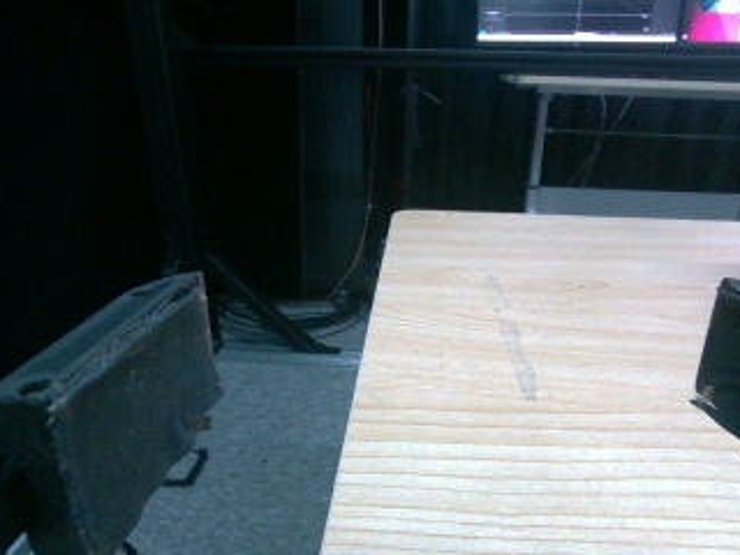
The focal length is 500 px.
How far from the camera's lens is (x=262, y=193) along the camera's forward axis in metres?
1.35

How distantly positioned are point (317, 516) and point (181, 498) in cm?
23.5

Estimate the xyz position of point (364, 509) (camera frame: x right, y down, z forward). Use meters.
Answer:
(-0.002, 0.089, 0.191)

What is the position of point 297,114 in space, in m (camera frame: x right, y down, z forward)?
(-0.179, -0.407, 1.265)

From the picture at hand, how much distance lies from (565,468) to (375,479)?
0.275ft

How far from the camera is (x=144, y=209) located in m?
1.14

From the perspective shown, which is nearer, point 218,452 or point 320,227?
point 218,452

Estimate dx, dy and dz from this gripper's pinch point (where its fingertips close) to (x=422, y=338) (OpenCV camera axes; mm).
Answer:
(14, 32, 200)

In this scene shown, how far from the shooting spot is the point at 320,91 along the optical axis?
4.129 ft

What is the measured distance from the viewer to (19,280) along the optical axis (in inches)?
35.81

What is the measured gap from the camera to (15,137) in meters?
0.89

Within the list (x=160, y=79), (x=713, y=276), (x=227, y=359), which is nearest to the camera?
(x=713, y=276)

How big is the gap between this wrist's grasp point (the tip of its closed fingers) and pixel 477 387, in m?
0.17

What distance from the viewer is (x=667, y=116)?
1358 millimetres

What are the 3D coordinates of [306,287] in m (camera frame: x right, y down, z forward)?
(-0.181, 0.030, 1.470)

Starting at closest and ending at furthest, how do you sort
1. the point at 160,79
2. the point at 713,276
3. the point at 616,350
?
the point at 616,350 → the point at 713,276 → the point at 160,79

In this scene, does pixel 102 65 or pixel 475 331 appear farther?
pixel 102 65

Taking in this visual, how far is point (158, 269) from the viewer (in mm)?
1161

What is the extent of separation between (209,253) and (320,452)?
47.9 cm

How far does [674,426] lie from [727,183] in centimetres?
150.9

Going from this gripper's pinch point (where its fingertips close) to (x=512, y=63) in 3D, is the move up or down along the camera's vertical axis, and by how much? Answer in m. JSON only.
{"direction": "up", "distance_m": 0.400}

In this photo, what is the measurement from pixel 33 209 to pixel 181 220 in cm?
24.3

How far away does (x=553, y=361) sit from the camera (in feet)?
0.95

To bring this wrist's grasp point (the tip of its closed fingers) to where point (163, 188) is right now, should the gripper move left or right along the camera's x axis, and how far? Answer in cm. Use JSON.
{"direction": "left", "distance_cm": 41.3}

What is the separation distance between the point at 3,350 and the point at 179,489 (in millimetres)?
373

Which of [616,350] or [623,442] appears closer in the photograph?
[623,442]

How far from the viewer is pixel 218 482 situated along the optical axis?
908mm
